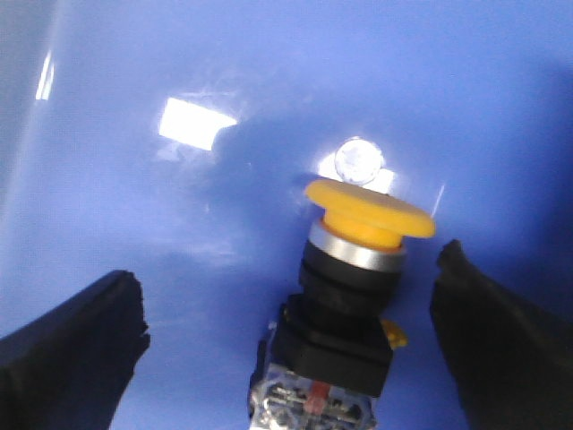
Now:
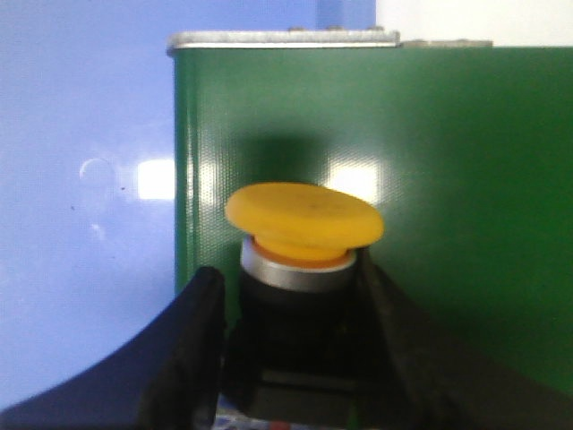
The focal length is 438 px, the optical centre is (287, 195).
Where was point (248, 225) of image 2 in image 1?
moved
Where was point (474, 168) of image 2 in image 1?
out of view
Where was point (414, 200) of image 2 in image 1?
out of view
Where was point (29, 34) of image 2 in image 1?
out of view
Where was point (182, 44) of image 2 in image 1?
out of view
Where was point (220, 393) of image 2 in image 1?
on the gripper
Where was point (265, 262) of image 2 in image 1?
moved
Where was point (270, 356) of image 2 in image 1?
moved
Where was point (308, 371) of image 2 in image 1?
moved
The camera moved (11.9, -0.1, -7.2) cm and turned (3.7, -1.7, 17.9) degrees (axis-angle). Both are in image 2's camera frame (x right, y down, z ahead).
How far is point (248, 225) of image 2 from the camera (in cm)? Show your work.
In image 1: it moved, so can't triangulate
Depth by eye ≈ 11.1 cm
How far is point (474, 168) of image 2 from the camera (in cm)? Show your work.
In image 1: out of view, so can't triangulate
Depth by eye ≈ 15.7 cm
